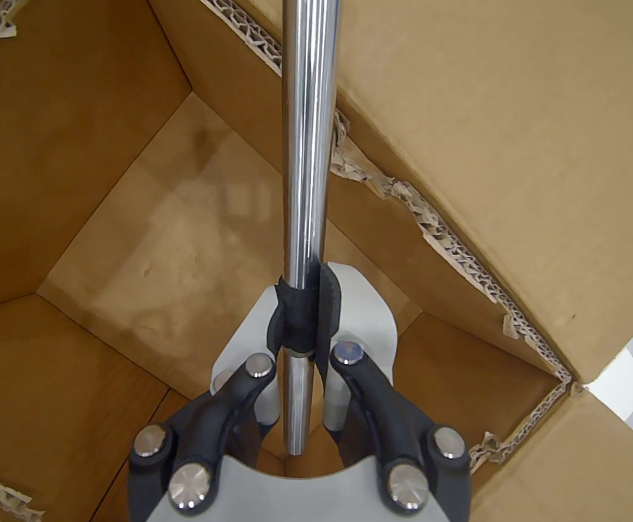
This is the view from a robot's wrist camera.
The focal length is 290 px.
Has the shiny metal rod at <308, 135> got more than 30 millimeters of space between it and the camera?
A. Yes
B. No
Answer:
A
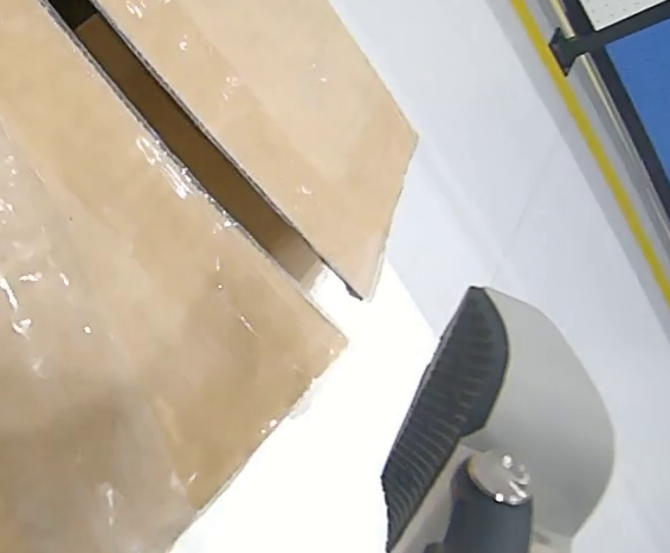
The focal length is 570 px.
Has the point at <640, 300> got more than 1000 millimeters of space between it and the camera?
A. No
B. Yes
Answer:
B
